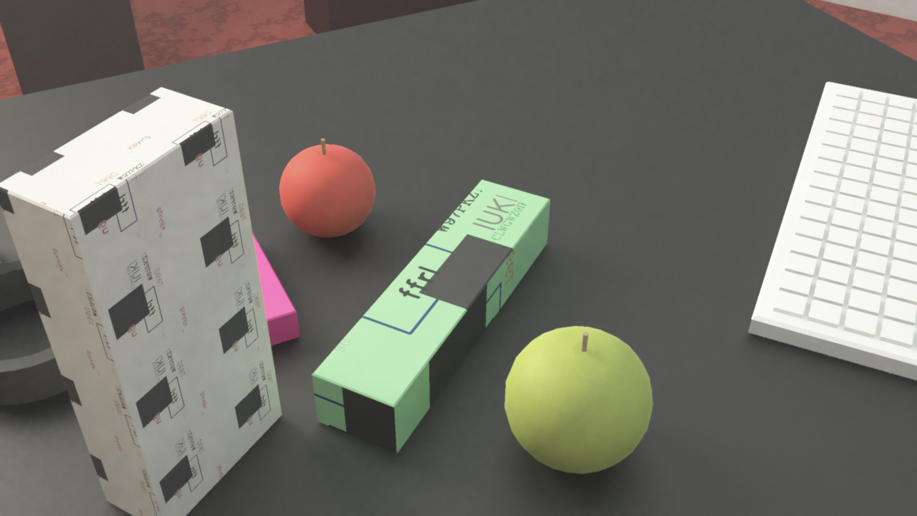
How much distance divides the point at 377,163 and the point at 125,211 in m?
0.342

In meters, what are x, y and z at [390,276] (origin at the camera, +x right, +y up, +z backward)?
(-0.041, -0.011, -0.582)

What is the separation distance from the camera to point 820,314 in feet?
1.744

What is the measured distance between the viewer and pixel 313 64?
2.606ft

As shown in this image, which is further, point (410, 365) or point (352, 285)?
point (352, 285)

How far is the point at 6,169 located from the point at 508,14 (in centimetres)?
44.3

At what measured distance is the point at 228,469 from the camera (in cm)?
46.5

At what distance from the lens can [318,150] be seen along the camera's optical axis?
1.940 ft

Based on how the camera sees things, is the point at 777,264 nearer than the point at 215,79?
Yes

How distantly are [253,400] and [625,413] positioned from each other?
0.177 m

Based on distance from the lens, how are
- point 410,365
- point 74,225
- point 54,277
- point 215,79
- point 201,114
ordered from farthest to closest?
point 215,79 → point 410,365 → point 201,114 → point 54,277 → point 74,225

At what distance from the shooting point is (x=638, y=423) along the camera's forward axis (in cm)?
43.7

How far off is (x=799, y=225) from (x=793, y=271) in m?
0.046

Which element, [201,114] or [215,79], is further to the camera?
[215,79]

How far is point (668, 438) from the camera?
484 mm

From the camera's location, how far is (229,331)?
0.429m

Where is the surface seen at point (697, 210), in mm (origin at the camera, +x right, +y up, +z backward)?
(159, 32, -637)

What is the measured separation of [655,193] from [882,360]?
0.632 ft

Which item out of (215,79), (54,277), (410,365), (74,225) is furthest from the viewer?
(215,79)

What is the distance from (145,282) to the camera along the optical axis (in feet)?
1.211

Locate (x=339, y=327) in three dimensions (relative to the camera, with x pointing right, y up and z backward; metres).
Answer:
(-0.068, -0.040, -0.546)

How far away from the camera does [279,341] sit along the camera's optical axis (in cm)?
53.4

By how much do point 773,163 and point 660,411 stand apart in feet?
0.864
